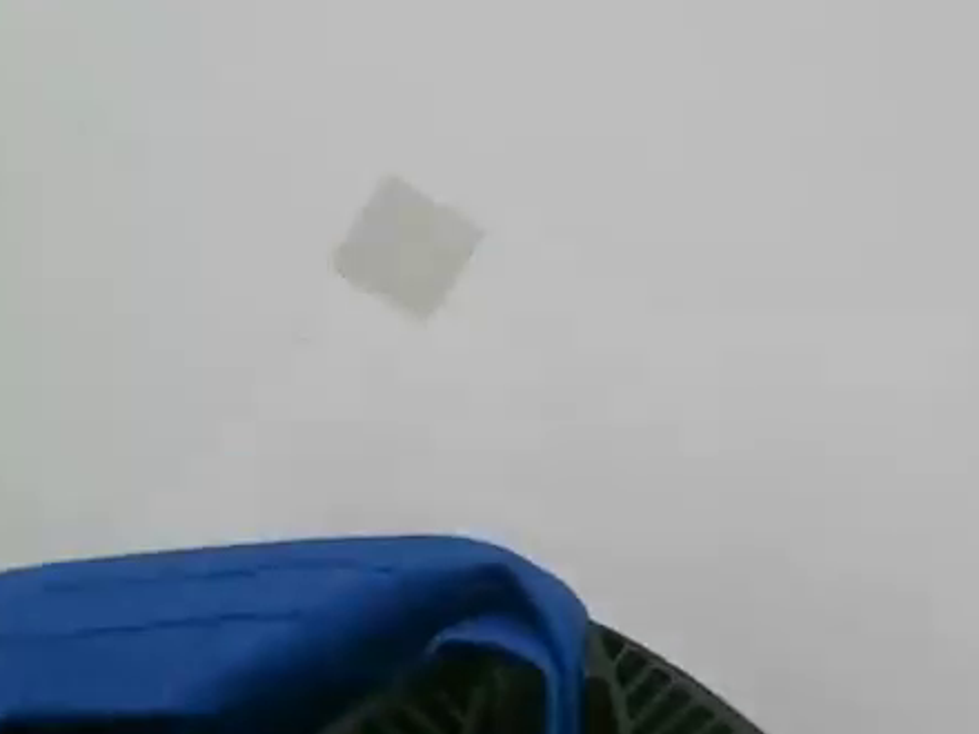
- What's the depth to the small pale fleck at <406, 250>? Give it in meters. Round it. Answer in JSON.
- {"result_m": 0.54}
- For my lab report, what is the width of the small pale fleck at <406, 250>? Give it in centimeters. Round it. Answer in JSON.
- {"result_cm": 6}
